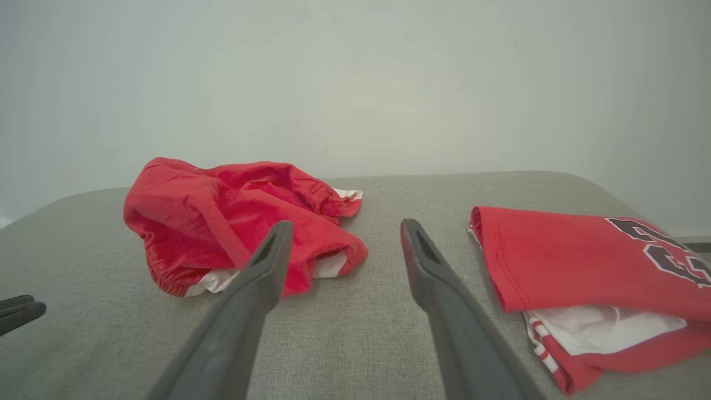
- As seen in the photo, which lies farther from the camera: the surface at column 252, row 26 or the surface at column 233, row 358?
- The surface at column 252, row 26.
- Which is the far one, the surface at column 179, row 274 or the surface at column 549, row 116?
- The surface at column 549, row 116.
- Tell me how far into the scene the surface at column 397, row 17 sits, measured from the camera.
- 0.505 metres.
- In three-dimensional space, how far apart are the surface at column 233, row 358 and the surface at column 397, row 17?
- 0.615 metres.
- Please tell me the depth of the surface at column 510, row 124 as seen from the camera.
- 0.581 metres.
